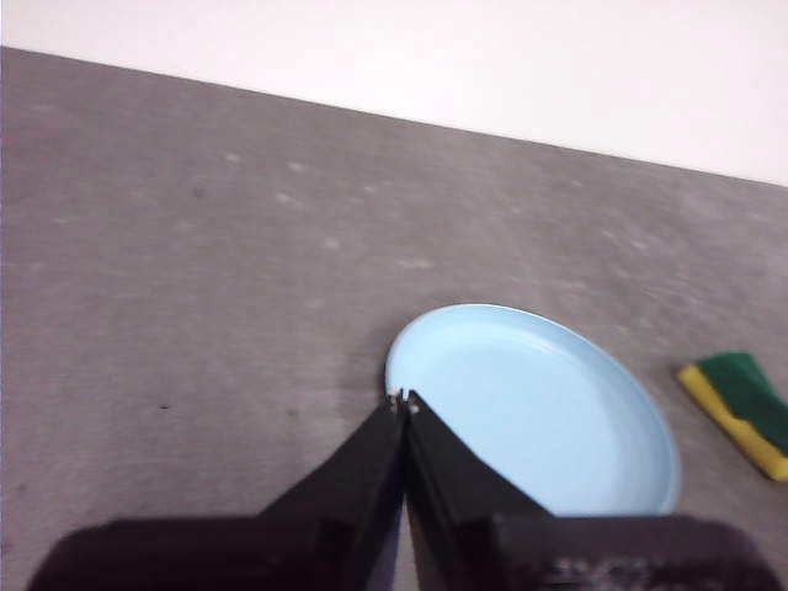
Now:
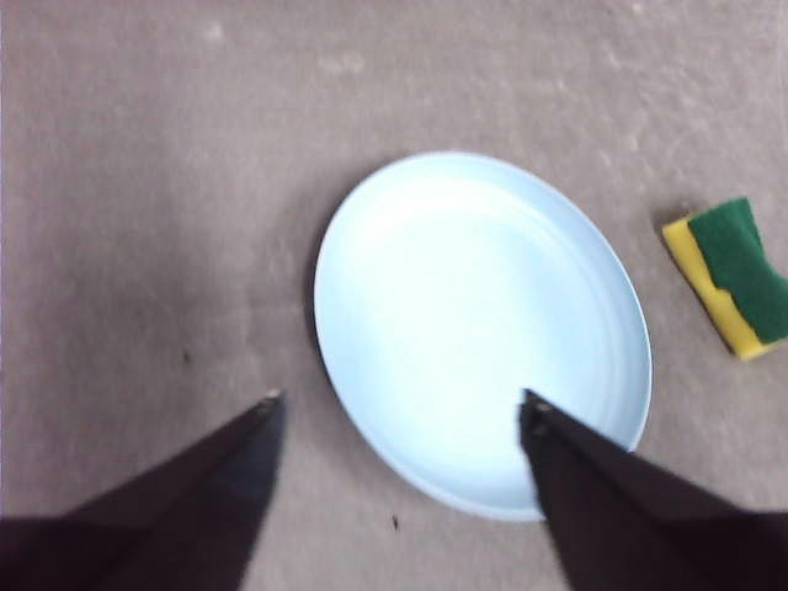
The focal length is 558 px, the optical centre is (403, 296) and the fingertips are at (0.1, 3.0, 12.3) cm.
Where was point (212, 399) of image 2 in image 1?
[306, 441]
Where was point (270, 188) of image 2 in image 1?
[360, 323]
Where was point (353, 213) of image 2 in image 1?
[418, 330]
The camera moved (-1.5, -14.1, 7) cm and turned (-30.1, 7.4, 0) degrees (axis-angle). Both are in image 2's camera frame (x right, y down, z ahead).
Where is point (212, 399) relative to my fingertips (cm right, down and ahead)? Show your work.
Same point in image 1: (306, 441)
Lens distortion: small
With the camera's turn undone = (306, 441) rotated by (30.1, -7.4, 0) degrees = (227, 140)
Shift in y = 140 − 399 = -259 px
Pixels from centre = 140 − 296 = -156 px
Depth = (focal length × move down − pixels from centre × move ahead) ÷ shift = (558 × (-14.1) − (-156) × 7) ÷ (-259) = (-7867.8 − (-1092)) ÷ (-259) = -6775.8 ÷ (-259) = 26.2 cm
Right of the camera = (x − centre x) × depth ÷ focal length = (212 − 403) × 26.2 ÷ 558 = -9.0 cm
Down from the camera = (y − centre y) × depth ÷ focal length = (399 − 296) × 26.2 ÷ 558 = 4.8 cm
From the fingertips = (right, down, depth) − fingertips = (-9.0, 4.8, 26.2) − (0.1, 3.0, 12.3) = (-9.1, 1.8, 13.9) cm
Would the fingertips close on that exact spot? no
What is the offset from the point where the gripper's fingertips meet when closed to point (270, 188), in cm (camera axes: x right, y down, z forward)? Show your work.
Same point in image 1: (360, 323)
Lens distortion: small
With the camera's turn undone = (360, 323) rotated by (30.1, -7.4, 0) degrees = (274, 4)
Shift in y = 4 − 188 = -184 px
Pixels from centre = 4 − 296 = -292 px
Depth = (focal length × move down − pixels from centre × move ahead) ÷ shift = (558 × (-14.1) − (-292) × 7) ÷ (-184) = (-7867.8 − (-2044)) ÷ (-184) = -5823.8 ÷ (-184) = 31.7 cm
Right of the camera = (x − centre x) × depth ÷ focal length = (270 − 403) × 31.7 ÷ 558 = -7.6 cm
Down from the camera = (y − centre y) × depth ÷ focal length = (188 − 296) × 31.7 ÷ 558 = -6.1 cm
From the fingertips = (right, down, depth) − fingertips = (-7.6, -6.1, 31.7) − (0.1, 3.0, 12.3) = (-7.7, -9.1, 19.4) cm
Would the fingertips close on that exact spot? no
